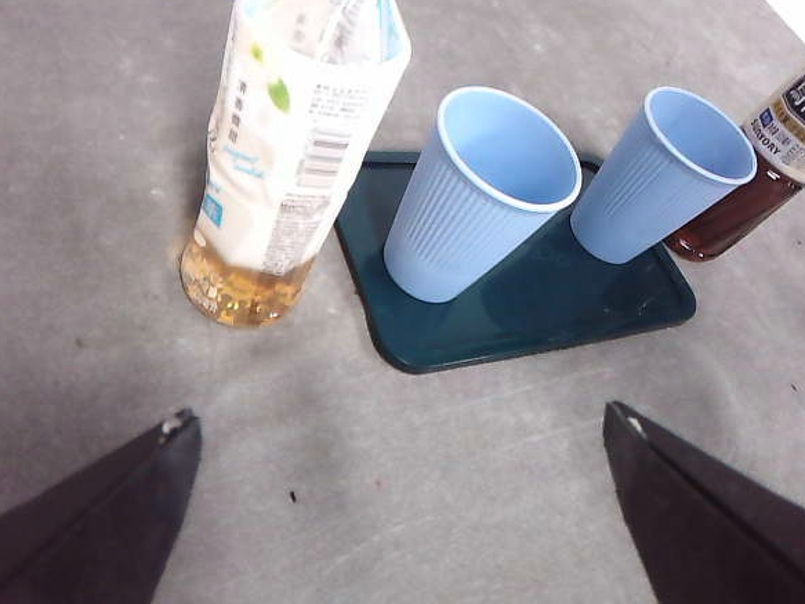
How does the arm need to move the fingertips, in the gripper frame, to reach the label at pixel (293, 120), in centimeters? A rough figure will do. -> 4 centimeters left, 4 centimeters up, 12 centimeters forward
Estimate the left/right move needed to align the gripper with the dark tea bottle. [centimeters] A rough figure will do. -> 25 centimeters right
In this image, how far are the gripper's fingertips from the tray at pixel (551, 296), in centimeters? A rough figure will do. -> roughly 32 centimeters
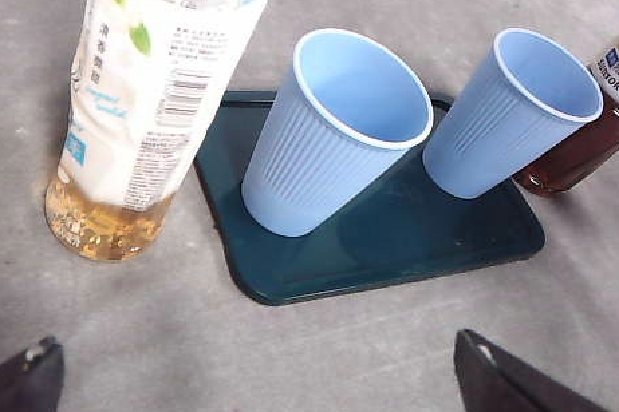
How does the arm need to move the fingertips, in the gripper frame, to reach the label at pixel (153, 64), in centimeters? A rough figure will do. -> 4 centimeters left, 4 centimeters up, 12 centimeters forward
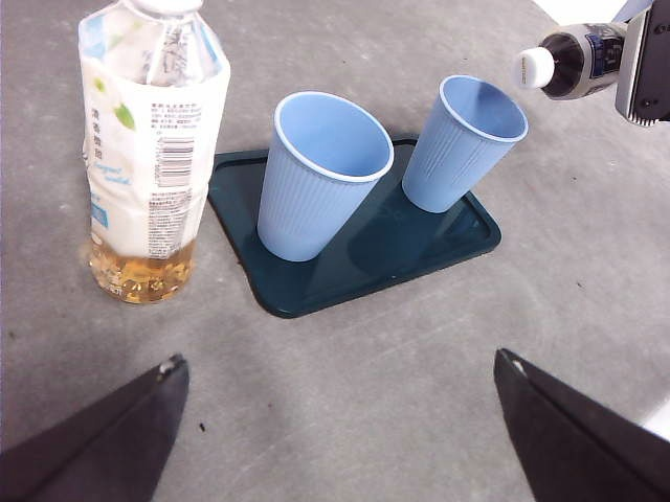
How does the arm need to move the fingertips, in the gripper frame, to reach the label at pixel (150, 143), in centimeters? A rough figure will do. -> 9 centimeters left, 4 centimeters up, 11 centimeters forward
